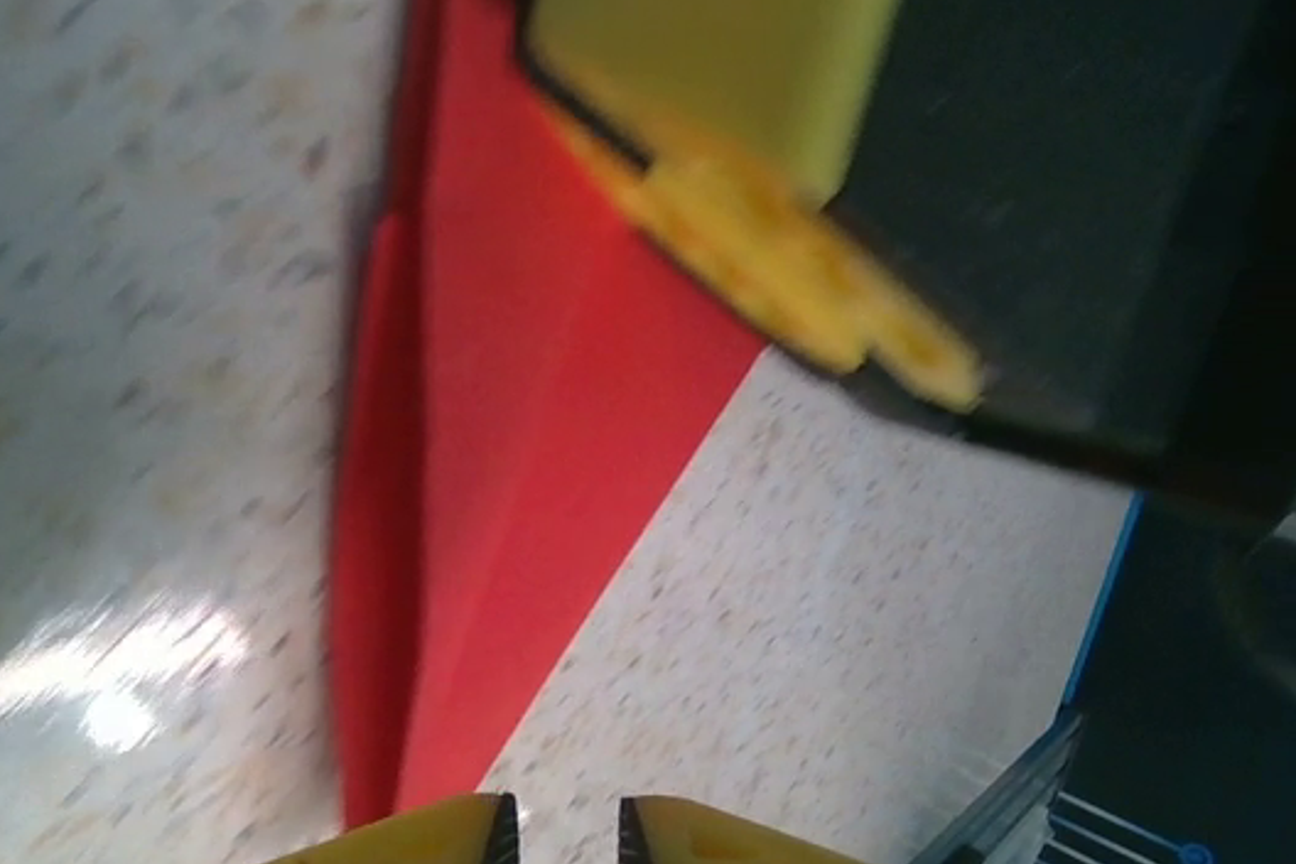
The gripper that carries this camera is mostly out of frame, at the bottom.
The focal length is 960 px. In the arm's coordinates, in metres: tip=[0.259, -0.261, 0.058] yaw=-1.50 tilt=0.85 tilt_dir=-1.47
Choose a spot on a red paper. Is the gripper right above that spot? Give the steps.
Red paper: pixel (541, 366)
Going straight down, the gripper lands at: (284, 648)
Offset right in the image: about 0.043 m
Offset up in the image: about 0.028 m
Image right, in the arm's axes = (cos(yaw), sin(yaw)) = (cos(-1.50), sin(-1.50)) = (0.071, -0.997)
Image up, in the arm's axes = (-sin(yaw), cos(yaw)) = (0.997, 0.071)
Move = offset right * image right + offset up * image up = 0.043 * (0.071, -0.997) + 0.028 * (0.997, 0.071) = (0.031, -0.041) m
Target = tip + move = (0.259, -0.261) + (0.031, -0.041) = (0.290, -0.302) m
Distance to move = sqrt(0.031^2 + (-0.041)^2) = 0.051 m
Lined up (within 0.02 m)? 0.051 >= 0.02, so no
